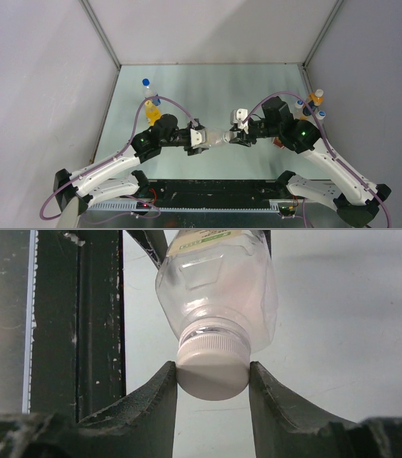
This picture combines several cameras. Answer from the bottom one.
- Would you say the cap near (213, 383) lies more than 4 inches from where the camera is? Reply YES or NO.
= YES
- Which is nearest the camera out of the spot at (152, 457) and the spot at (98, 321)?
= spot at (152, 457)
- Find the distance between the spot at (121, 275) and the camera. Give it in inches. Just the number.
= 17
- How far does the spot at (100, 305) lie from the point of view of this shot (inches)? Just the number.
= 16
